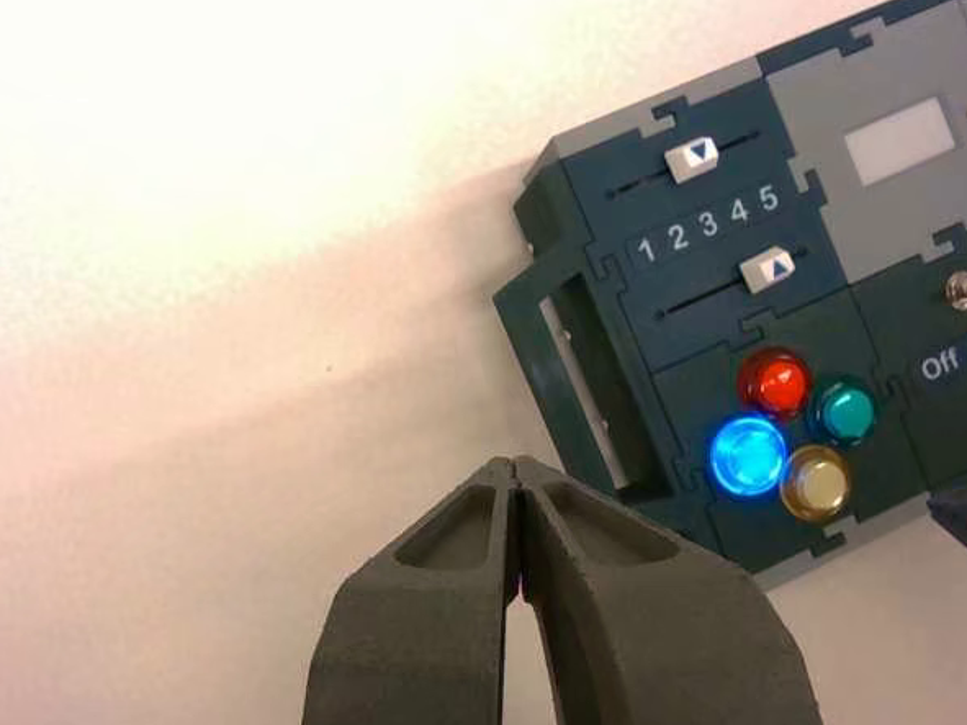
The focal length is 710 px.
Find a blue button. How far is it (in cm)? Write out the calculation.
Pixel: (748, 454)
Edges: (735, 418), (761, 497)
Span in pixels = √((761 - 735)² + (497 - 418)²) = 83 px
True span ≈ 3.6 cm
Distance = focal length × true span / span in pixels = 710 × 3.6 / 83 = 30.8 cm
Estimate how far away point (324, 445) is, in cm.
37.8
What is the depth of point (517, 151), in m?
0.38
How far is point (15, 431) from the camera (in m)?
0.36
